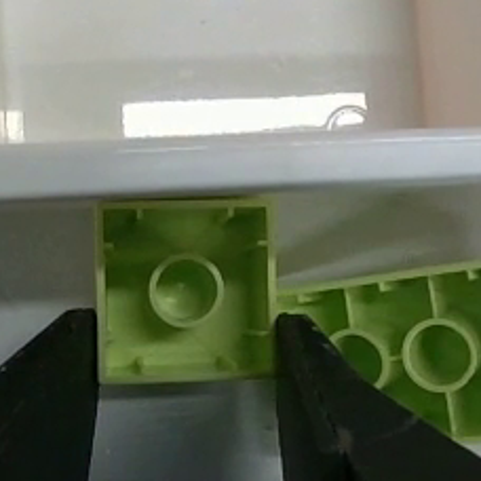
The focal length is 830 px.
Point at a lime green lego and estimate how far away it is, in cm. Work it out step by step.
Location: (182, 266)
Edge pixels: (98, 291), (273, 291)
Span in pixels = 273 - 98 = 175 px
Physical span ≈ 3.1 cm
Distance from the camera = focal length · physical span / span in pixels = 830 · 3.1 / 175 = 14.7 cm
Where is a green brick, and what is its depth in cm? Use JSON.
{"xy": [435, 336], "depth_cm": 15.1}
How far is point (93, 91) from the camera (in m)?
0.163
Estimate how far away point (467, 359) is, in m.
0.149
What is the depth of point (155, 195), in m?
0.108
